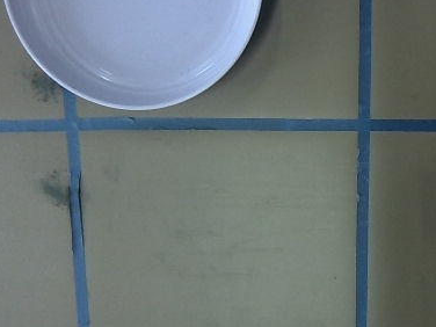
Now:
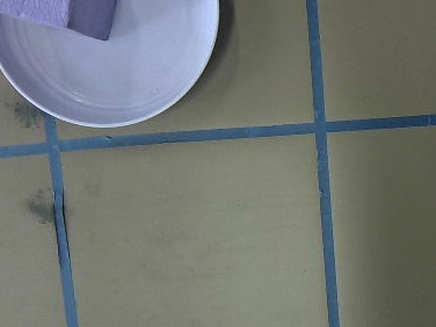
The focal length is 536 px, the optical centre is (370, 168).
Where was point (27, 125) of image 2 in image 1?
[44, 99]
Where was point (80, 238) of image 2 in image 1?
[96, 224]
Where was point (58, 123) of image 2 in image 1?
[78, 100]
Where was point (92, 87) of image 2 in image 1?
[117, 62]
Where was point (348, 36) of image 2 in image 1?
[403, 26]
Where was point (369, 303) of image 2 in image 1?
[401, 318]
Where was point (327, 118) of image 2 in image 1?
[372, 116]
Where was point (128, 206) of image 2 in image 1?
[149, 195]
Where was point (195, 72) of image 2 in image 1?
[232, 54]
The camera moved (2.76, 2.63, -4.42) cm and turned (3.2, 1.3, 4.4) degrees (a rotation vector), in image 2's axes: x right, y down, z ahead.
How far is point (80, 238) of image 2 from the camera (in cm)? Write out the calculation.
Same point in image 1: (96, 224)
Lens distortion: small
Without the rotation = (96, 224) rotated by (-3.2, -1.3, -4.4) degrees = (84, 277)
Disparity in y = 277 - 238 = 39 px
Pixels from centre = 277 - 168 = 109 px
Depth = (focal length × move down - pixels from centre × move ahead) / disparity = (536 × 2.63 - 109 × (-4.42)) / 39 = (1409.68 - (-481.78)) / 39 = 1891.46 / 39 = 48.5 cm
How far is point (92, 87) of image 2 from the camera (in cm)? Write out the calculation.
Same point in image 1: (117, 62)
Lens distortion: small
Without the rotation = (117, 62) rotated by (-3.2, -1.3, -4.4) degrees = (98, 112)
Disparity in y = 112 - 87 = 25 px
Pixels from centre = 112 - 168 = -56 px
Depth = (focal length × move down - pixels from centre × move ahead) / disparity = (536 × 2.63 - (-56) × (-4.42)) / 25 = (1409.68 - 247.52) / 25 = 1162.16 / 25 = 46.5 cm
